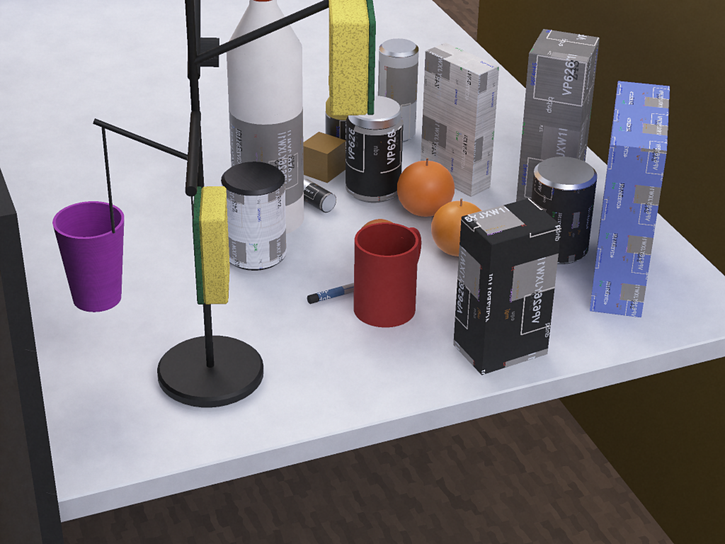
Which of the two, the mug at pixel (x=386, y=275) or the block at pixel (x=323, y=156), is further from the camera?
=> the block
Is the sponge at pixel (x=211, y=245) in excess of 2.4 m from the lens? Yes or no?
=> no
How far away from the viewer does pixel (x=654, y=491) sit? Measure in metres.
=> 2.49 m
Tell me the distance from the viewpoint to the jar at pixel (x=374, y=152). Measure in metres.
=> 1.77 m
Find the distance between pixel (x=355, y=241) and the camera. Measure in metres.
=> 1.57 m
